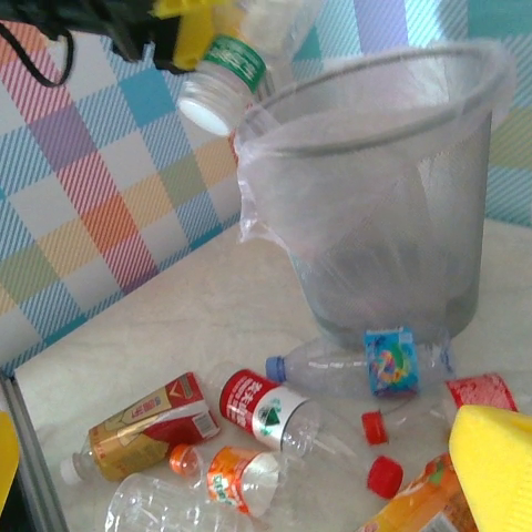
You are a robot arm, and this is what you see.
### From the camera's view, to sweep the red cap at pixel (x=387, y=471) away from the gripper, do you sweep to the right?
yes

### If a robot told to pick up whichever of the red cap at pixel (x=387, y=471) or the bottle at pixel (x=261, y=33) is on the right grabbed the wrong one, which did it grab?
the bottle

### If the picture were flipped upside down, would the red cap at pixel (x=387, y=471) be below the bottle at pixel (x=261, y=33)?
no

